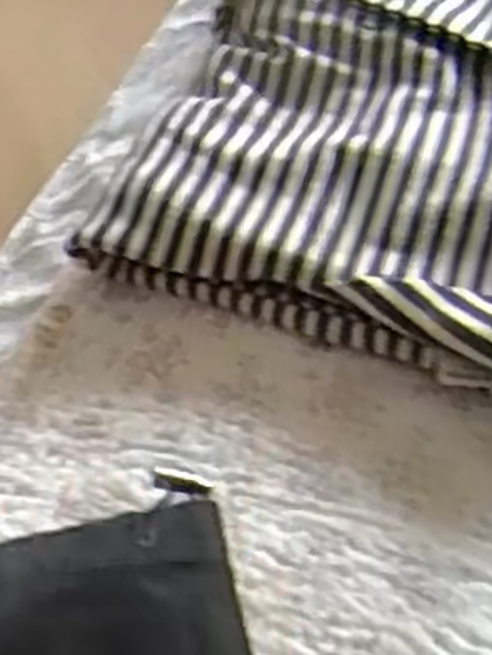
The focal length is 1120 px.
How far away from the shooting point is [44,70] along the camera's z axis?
4.661 ft

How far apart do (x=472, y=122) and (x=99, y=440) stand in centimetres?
18.8

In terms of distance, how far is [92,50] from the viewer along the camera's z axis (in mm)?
1449

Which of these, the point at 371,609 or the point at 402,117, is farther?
the point at 402,117

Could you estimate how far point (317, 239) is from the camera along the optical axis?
0.412m

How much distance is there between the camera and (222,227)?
417 millimetres

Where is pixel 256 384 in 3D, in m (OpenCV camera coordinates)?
(0.004, 0.020, 0.414)

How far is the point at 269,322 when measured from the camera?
426 millimetres

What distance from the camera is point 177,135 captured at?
17.28 inches

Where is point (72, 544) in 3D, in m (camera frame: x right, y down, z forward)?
(-0.054, 0.068, 0.368)

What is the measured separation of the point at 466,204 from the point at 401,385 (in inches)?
2.79

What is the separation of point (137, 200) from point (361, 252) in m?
0.087

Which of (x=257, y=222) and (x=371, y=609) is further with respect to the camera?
(x=257, y=222)

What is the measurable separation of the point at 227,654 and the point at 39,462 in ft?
0.344

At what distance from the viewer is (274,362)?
418mm

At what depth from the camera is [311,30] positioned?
0.461 metres

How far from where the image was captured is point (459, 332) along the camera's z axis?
0.389 meters

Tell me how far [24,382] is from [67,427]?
0.028 meters

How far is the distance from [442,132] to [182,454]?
15.9 cm

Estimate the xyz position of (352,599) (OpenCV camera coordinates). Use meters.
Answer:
(0.035, 0.087, 0.370)
